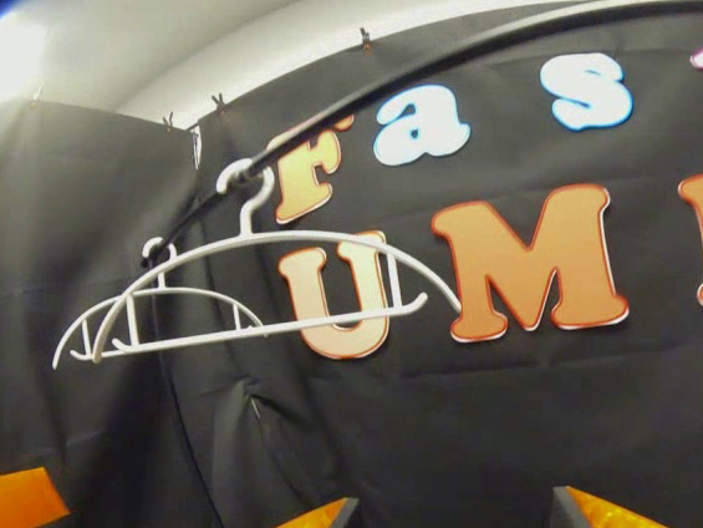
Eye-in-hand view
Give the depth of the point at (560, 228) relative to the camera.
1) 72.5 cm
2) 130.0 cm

1)

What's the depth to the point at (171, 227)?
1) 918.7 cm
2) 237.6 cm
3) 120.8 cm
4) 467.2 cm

3)

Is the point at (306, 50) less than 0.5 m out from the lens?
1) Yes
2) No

2)

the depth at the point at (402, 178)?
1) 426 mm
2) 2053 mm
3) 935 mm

3)

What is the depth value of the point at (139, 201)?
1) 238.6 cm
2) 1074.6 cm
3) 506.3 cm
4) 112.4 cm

4)

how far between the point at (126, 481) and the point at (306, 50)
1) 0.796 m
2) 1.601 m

2)

